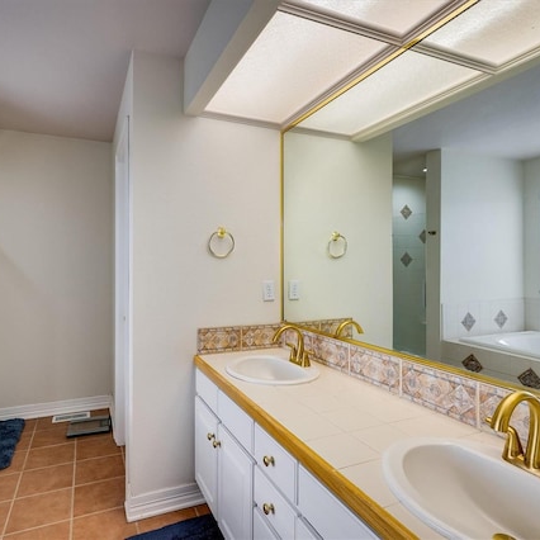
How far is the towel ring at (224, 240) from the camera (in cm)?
205.1
